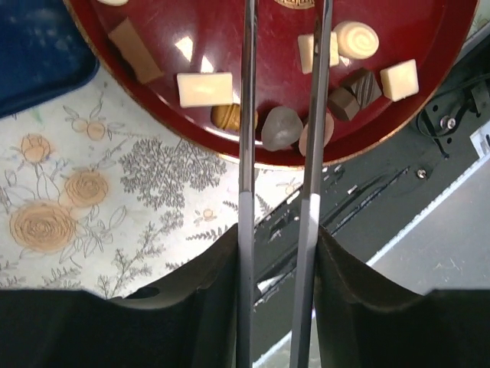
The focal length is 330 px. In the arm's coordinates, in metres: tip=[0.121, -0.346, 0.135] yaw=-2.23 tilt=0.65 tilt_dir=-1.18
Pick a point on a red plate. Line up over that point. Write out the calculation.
Red plate: at (190, 30)
Where the gripper would land: (223, 163)
Offset right in the picture: about -0.019 m
Offset up in the picture: about 0.097 m
Picture right, in the arm's axes = (cos(yaw), sin(yaw)) = (cos(-2.23), sin(-2.23)) = (-0.612, -0.790)
Picture up, in the arm's axes = (-sin(yaw), cos(yaw)) = (0.790, -0.612)
Move = offset right * picture right + offset up * picture up = -0.019 * (-0.612, -0.790) + 0.097 * (0.790, -0.612) = (0.088, -0.044) m
Goal = tip + move = (0.121, -0.346) + (0.088, -0.044) = (0.209, -0.390) m
Length of the move = sqrt(0.088^2 + (-0.044)^2) = 0.098 m
Lined up to begin with (within 0.02 m)? 0.098 >= 0.02, so no
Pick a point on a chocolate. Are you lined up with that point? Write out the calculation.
Chocolate: at (343, 105)
Where the gripper would land: (223, 163)
Offset right in the picture: about 0.090 m
Offset up in the picture: about 0.046 m
Picture right, in the arm's axes = (cos(yaw), sin(yaw)) = (cos(-2.23), sin(-2.23)) = (-0.612, -0.790)
Picture up, in the arm's axes = (-sin(yaw), cos(yaw)) = (0.790, -0.612)
Move = offset right * picture right + offset up * picture up = 0.090 * (-0.612, -0.790) + 0.046 * (0.790, -0.612) = (-0.019, -0.099) m
Goal = tip + move = (0.121, -0.346) + (-0.019, -0.099) = (0.102, -0.445) m
Length of the move = sqrt((-0.019)^2 + (-0.099)^2) = 0.101 m
Lined up (within 0.02 m)? 0.101 >= 0.02, so no
